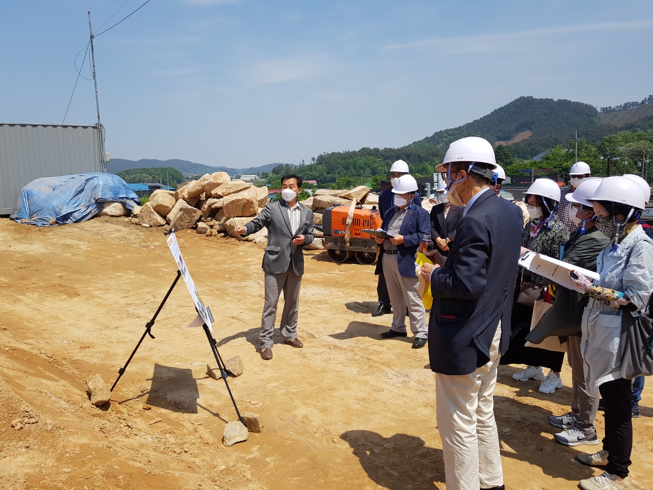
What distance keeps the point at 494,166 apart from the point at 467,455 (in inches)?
68.0

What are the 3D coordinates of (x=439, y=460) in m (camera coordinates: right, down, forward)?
(0.85, 1.61, 3.74)

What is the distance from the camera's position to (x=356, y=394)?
4.99m

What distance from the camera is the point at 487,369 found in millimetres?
3037

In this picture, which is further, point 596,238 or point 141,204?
point 141,204

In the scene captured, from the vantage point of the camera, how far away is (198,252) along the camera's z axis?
13.2 meters

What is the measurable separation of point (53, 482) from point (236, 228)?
10.9 feet

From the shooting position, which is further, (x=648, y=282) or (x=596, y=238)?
(x=596, y=238)

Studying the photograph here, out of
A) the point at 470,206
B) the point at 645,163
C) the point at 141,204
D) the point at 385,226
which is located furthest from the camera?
the point at 645,163

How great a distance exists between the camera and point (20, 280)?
9.96 meters

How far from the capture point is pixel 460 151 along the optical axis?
2.93 metres

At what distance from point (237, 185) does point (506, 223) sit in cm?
1294

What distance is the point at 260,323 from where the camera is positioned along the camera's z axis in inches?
295

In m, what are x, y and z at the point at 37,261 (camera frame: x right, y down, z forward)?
(-6.73, 0.37, 11.64)

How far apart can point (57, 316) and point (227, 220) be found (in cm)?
719

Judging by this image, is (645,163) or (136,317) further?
(645,163)

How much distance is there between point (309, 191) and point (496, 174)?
222ft

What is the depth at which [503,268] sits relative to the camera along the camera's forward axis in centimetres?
288

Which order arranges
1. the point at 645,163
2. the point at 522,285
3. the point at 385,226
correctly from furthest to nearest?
1. the point at 645,163
2. the point at 385,226
3. the point at 522,285

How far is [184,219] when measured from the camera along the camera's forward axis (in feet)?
49.7

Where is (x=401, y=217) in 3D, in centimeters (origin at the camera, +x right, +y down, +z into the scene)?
(98, -37, 656)

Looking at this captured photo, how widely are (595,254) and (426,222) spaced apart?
2.72m

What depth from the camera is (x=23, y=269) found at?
1084cm
